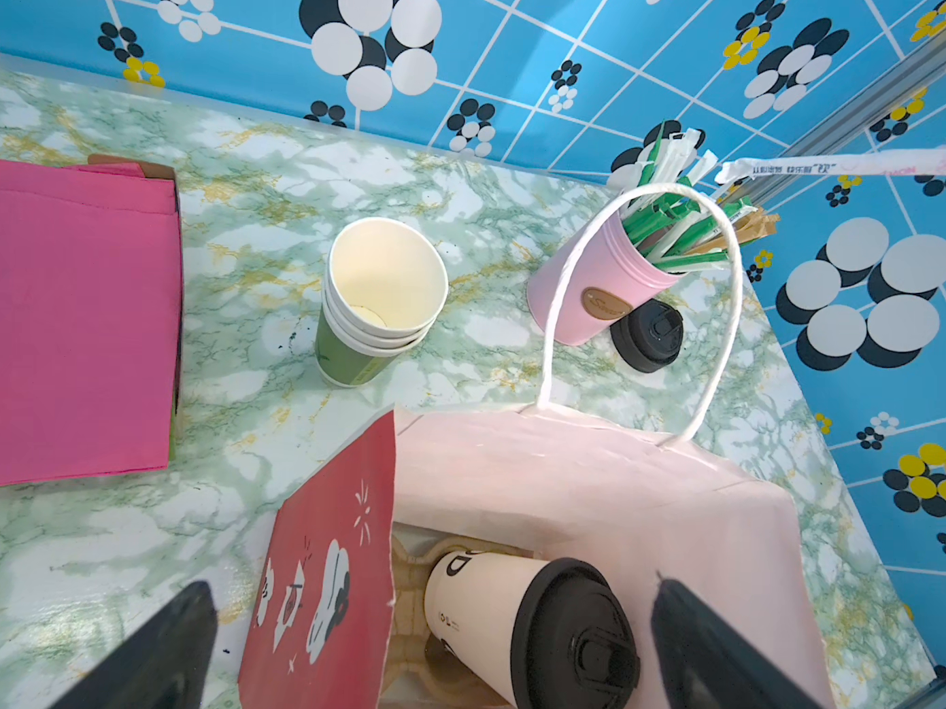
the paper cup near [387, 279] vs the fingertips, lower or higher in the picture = higher
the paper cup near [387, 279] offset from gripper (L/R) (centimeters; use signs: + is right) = -3.0
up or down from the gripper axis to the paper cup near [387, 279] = down
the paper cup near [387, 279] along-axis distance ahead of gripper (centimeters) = 29.1
